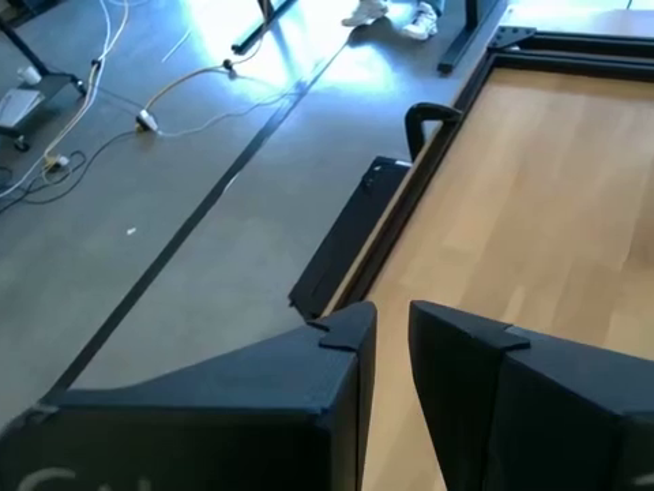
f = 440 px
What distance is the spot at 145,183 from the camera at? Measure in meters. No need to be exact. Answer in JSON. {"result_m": 2.4}
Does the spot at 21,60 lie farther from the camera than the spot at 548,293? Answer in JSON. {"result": true}
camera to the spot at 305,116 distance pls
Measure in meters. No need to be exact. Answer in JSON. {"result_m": 2.4}
